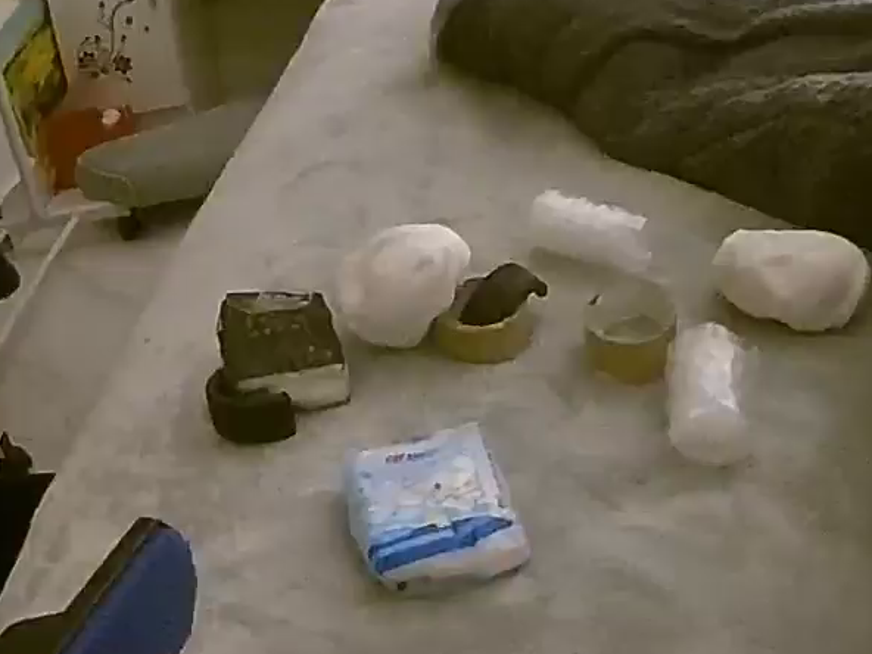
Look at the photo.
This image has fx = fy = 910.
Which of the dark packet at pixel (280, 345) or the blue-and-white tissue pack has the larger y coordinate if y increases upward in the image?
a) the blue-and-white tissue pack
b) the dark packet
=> b
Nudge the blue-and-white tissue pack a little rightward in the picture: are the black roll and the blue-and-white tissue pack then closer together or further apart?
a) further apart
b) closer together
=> a
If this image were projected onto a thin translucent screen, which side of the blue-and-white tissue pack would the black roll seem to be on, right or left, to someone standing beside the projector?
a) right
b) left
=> b
